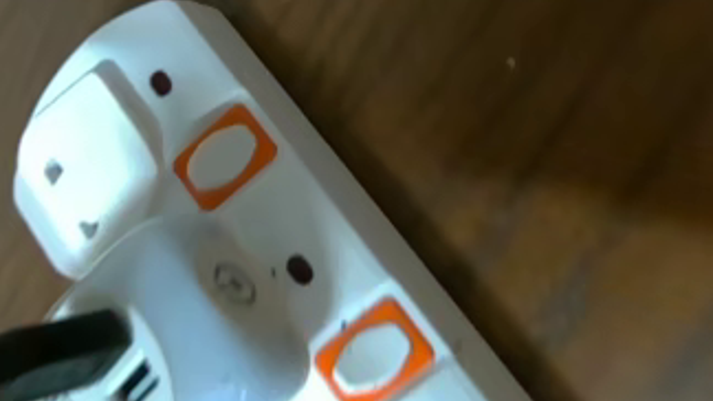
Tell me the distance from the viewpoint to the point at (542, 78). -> Maybe 146mm.
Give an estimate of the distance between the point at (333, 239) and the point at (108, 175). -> Close to 57mm.
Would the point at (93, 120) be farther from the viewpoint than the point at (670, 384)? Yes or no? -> yes
